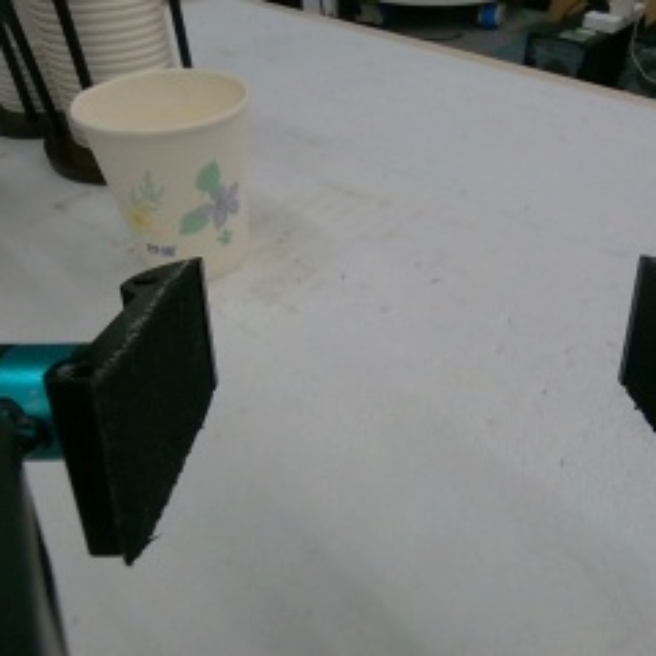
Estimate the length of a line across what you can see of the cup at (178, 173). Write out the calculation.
Real size ≈ 5.9 cm
Edges: (106, 175), (248, 172)
Apparent size = √((248 - 106)² + (175 - 172)²) = 142 px
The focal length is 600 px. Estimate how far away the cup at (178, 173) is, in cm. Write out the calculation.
Depth = focal length × real size / apparent size = 600 × 5.9 / 142 = 24.9 cm
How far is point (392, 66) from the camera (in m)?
0.513
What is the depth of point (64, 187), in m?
0.357
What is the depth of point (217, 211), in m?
0.263
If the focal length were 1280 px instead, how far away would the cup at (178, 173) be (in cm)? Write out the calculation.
Depth = focal length × real size / apparent size = 1280 × 5.9 / 142 = 53.2 cm
